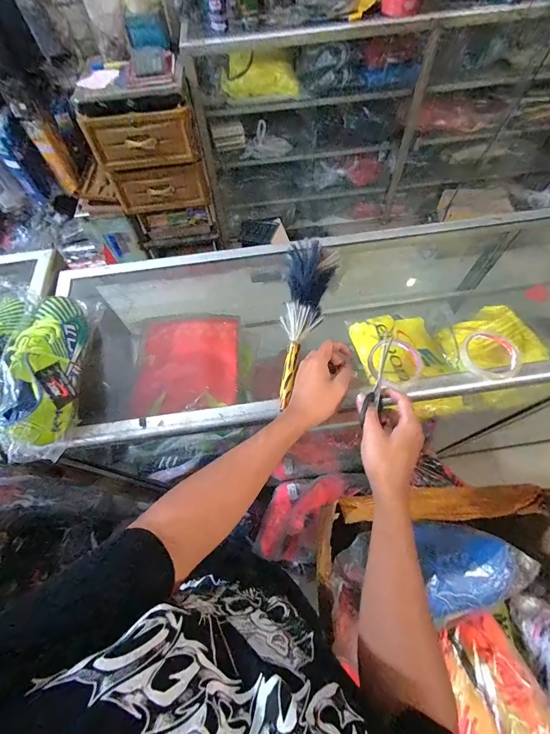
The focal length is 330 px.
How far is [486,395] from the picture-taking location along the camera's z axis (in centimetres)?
68.5

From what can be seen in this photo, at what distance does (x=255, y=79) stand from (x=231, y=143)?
260 millimetres

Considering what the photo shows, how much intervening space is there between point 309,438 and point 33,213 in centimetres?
190.8

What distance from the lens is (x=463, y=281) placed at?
2.880 feet

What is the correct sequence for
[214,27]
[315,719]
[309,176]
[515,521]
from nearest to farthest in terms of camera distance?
[315,719]
[515,521]
[214,27]
[309,176]

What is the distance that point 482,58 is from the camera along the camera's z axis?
4.669ft

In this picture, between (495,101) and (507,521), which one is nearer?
(507,521)

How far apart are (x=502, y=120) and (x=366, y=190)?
658mm

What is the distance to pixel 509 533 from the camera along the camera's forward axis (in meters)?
0.851

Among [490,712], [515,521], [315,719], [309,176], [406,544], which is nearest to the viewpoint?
[315,719]

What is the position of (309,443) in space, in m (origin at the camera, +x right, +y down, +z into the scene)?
(0.133, 0.289, 1.237)

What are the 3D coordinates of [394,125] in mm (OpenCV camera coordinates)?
(574, -1155, 1557)

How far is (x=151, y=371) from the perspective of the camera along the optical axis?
71.4cm

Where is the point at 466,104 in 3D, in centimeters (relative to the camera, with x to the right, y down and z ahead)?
(89.3, -122.5, 151.7)

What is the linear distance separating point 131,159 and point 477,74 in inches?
62.75

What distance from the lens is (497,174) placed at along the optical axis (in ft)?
5.948

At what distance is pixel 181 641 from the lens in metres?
0.259

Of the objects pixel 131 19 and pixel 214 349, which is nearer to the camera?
pixel 214 349

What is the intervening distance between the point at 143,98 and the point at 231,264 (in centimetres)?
113.1

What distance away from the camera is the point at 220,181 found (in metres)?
1.635

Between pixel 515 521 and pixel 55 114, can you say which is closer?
pixel 515 521

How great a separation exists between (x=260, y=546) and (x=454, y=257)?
1.074 metres

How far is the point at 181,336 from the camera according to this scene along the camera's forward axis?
764 mm
